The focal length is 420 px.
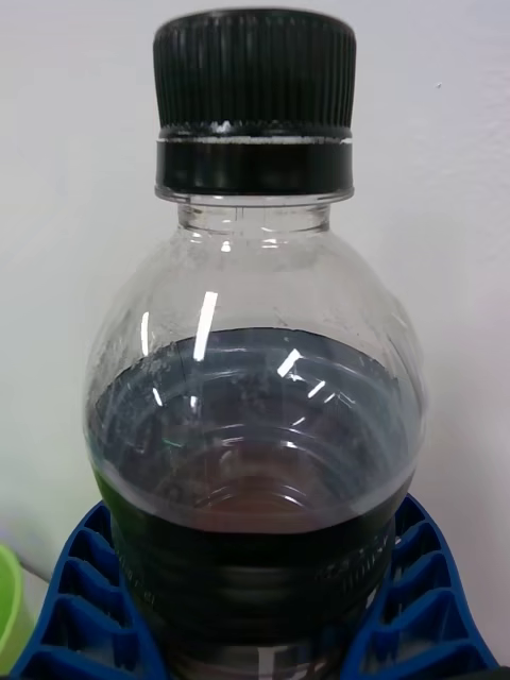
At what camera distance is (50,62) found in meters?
0.21

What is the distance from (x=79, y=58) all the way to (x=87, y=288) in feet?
0.42

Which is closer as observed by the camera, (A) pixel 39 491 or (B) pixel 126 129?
(B) pixel 126 129

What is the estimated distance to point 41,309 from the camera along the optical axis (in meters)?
0.29

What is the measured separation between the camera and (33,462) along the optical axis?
39.2 centimetres

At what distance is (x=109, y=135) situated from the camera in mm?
223

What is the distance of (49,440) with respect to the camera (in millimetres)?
365

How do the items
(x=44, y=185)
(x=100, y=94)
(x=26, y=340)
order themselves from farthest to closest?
1. (x=26, y=340)
2. (x=44, y=185)
3. (x=100, y=94)

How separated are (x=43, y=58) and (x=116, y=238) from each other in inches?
3.82

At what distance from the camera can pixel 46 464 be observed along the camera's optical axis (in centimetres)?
38.3

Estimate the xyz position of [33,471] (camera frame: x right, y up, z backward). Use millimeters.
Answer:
(-208, -123, -397)

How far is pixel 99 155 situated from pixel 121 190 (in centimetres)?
2.1

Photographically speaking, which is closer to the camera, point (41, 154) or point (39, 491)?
point (41, 154)

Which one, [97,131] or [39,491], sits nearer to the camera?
[97,131]

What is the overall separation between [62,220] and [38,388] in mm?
152

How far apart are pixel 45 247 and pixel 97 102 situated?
0.10 metres

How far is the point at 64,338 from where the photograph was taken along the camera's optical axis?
0.30 m

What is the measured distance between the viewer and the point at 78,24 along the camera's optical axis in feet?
0.67

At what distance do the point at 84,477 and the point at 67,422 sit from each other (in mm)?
59

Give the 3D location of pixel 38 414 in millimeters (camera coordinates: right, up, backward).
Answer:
(-181, -61, -355)

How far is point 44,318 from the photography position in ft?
0.97

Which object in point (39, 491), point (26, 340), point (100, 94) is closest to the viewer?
point (100, 94)

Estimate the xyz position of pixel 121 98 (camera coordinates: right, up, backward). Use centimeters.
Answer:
(-6.7, 12.7, -21.4)
